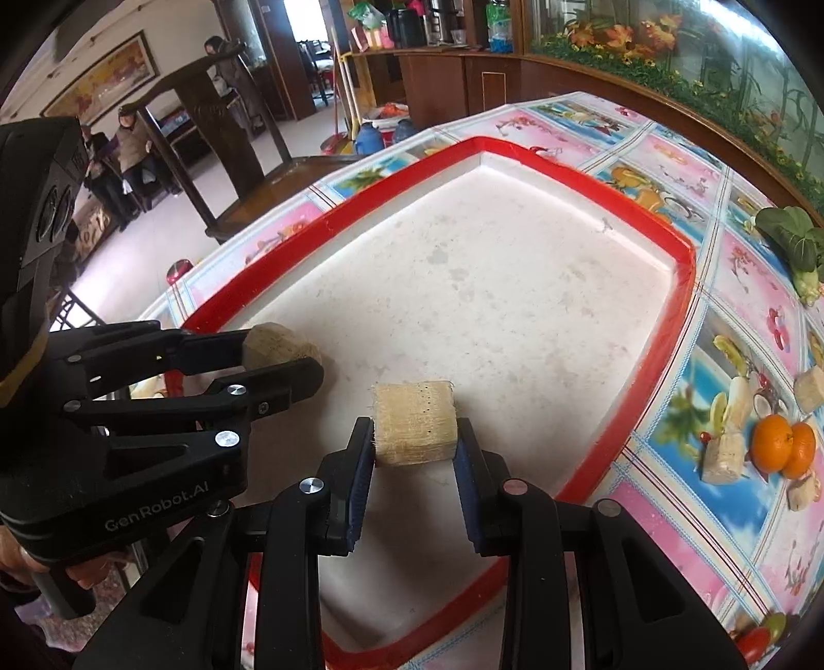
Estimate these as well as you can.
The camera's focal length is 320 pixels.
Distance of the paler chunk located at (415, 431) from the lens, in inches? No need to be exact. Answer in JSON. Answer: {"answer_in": 4}
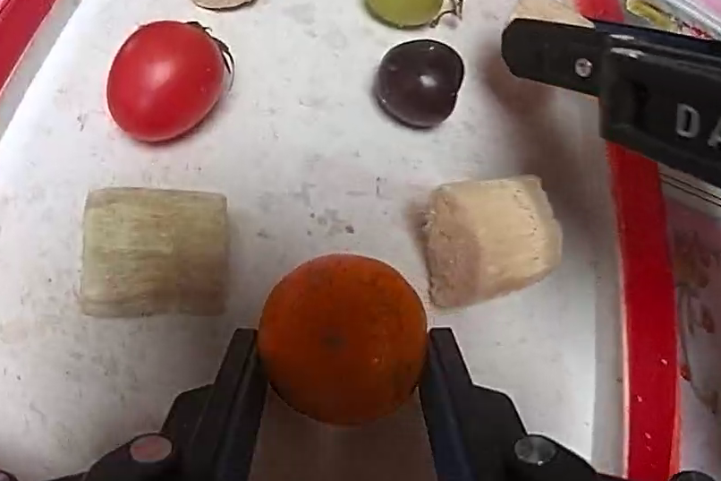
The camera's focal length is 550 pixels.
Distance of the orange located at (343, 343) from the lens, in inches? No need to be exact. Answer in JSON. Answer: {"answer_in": 4}
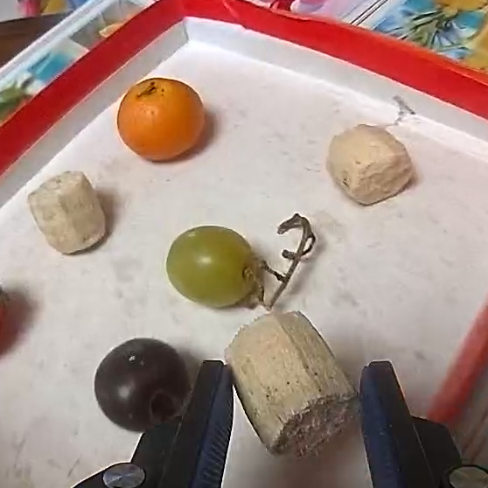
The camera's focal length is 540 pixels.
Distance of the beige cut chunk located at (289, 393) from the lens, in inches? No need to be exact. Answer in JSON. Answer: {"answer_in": 4}
